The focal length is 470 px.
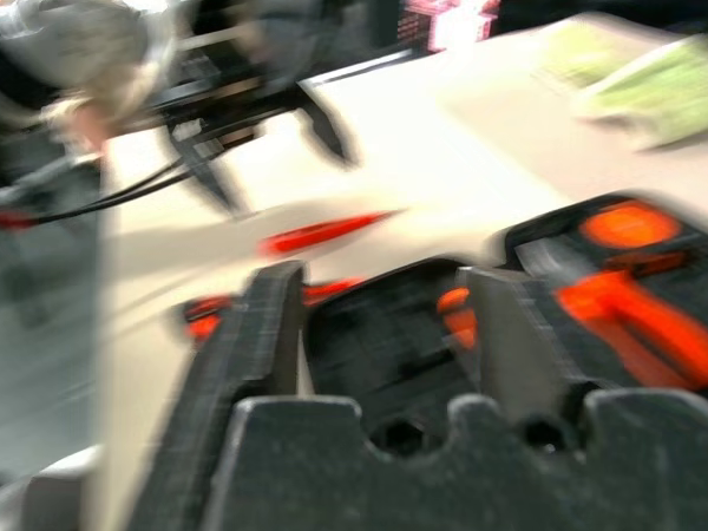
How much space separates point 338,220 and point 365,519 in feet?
1.21

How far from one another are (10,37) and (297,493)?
0.33 meters

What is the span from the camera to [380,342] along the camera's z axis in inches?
10.82

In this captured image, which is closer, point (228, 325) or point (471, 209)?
point (228, 325)

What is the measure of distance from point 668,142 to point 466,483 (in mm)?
484

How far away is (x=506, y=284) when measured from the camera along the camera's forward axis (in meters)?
0.09

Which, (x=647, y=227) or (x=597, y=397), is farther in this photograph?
(x=647, y=227)

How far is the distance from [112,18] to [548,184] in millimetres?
350

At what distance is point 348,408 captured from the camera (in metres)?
0.06

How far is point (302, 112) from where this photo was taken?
304 millimetres

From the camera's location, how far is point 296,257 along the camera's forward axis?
37.5 cm

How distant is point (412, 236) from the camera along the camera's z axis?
378 millimetres

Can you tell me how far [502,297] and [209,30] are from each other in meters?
0.25

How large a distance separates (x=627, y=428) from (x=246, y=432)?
49mm

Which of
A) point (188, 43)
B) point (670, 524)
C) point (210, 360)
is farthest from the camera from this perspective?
point (188, 43)

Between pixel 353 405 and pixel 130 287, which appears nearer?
pixel 353 405

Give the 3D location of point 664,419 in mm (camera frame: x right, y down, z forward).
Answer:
(41, 20, 60)

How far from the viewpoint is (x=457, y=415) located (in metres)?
0.06

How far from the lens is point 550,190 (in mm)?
401

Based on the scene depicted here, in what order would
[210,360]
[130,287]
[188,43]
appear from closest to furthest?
[210,360] < [188,43] < [130,287]

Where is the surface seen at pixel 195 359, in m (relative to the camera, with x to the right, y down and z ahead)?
(-0.025, 0.015, 0.073)

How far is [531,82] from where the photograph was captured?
598 millimetres

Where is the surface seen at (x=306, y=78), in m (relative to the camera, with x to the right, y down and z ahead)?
(-0.029, -0.115, 0.284)
